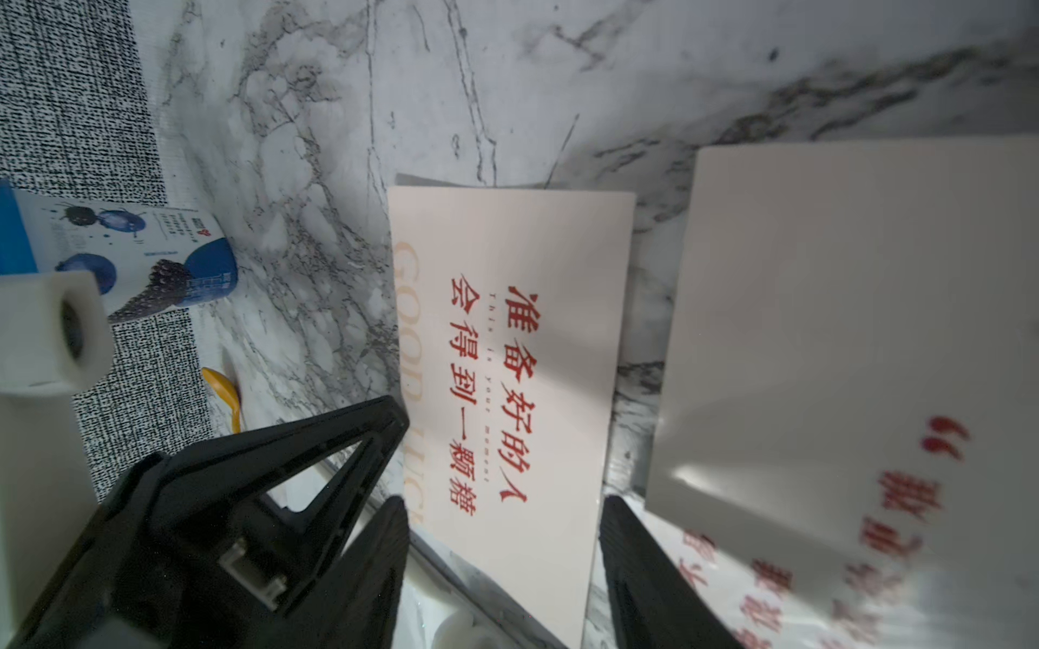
(1) How long is the cream card at (510, 262) from one end to the other in mm? Answer in a sentence.
Solution: The estimated length of the cream card at (510, 262) is 143 millimeters.
